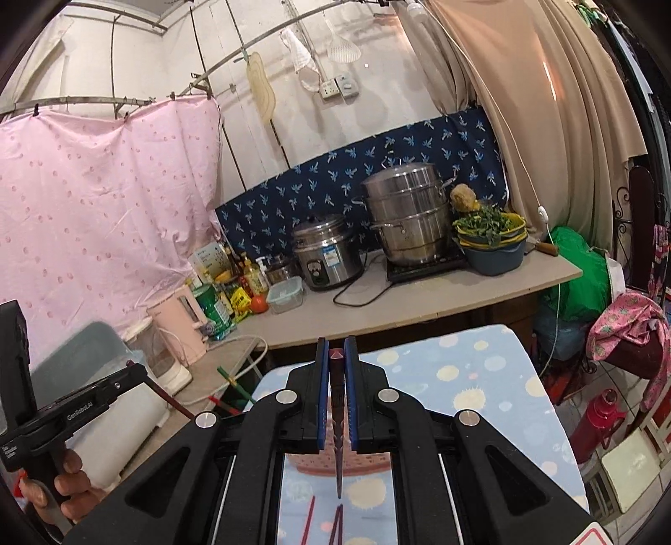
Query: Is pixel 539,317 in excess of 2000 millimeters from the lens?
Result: no
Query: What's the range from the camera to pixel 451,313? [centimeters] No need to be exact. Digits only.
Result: 64
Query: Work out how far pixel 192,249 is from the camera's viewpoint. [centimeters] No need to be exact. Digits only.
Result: 115
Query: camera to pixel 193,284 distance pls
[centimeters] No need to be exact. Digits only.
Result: 107
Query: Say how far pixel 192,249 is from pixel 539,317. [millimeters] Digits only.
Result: 1590
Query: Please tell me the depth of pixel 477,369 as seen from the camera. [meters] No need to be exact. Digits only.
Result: 0.45
